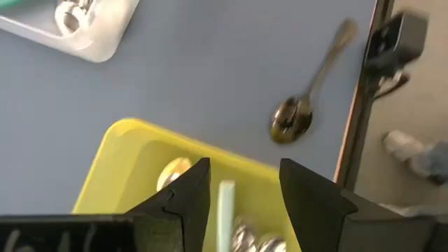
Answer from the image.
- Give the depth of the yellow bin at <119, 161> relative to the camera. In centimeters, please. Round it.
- 21 cm
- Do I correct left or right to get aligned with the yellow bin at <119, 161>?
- left
